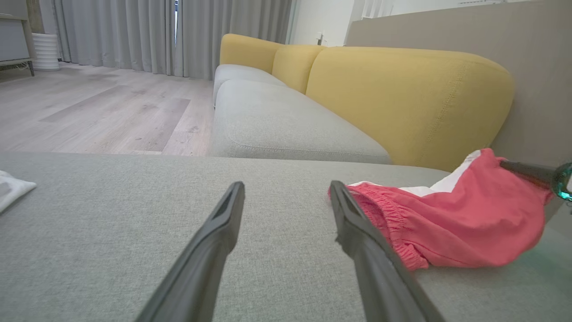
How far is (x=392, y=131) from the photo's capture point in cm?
77.9

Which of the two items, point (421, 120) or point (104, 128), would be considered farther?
point (104, 128)

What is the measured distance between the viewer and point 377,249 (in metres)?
0.067

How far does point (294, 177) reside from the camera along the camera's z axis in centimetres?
35.0

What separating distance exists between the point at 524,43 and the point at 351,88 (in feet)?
2.002

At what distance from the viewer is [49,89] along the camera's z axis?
1.689 metres

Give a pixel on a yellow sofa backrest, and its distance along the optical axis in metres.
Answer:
(402, 98), 0.751 metres

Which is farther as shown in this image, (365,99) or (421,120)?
(365,99)

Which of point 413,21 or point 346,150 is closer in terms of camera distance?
point 346,150

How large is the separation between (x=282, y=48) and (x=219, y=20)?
55.48 inches

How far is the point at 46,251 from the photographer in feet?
0.542

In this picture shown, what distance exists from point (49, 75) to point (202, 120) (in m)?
1.870

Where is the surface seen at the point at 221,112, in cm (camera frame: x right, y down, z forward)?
(-24.2, -22.0, 81.9)

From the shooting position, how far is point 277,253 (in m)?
0.207

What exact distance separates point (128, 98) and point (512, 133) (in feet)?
7.988

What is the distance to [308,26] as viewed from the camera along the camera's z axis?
2483mm

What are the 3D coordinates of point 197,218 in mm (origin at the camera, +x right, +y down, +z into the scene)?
(-93, 50, 228)

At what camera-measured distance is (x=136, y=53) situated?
9.706 feet
